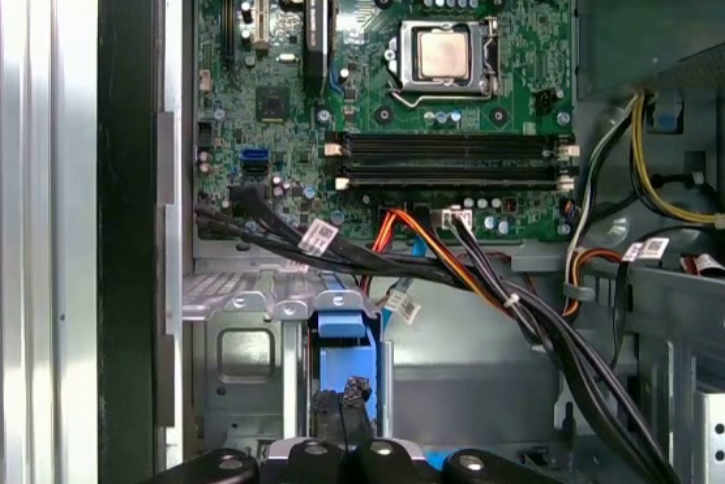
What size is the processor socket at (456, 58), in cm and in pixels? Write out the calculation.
Real size ≈ 7.3 cm
Endpoints: (387, 60), (498, 58)
Size in the image = √((498 − 387)² + (60 − 58)²) = 111 px
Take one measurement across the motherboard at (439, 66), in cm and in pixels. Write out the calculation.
Real size ≈ 24.5 cm
Endpoints: (198, 66), (573, 66)
Size in the image = 573 − 198 = 375 px
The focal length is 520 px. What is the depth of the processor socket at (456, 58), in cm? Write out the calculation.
Depth = focal length × real size ÷ size in the image = 520 × 7.3 ÷ 111 = 34.2 cm
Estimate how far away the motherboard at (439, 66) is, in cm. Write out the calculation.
Depth = focal length × real size ÷ size in the image = 520 × 24.5 ÷ 375 = 34.0 cm
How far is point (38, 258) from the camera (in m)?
0.34
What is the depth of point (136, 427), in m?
0.17
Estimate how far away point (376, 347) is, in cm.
19.8
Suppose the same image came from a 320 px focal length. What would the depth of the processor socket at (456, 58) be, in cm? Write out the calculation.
Depth = focal length × real size ÷ size in the image = 320 × 7.3 ÷ 111 = 21.0 cm
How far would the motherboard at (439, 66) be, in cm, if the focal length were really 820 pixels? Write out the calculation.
Depth = focal length × real size ÷ size in the image = 820 × 24.5 ÷ 375 = 53.6 cm
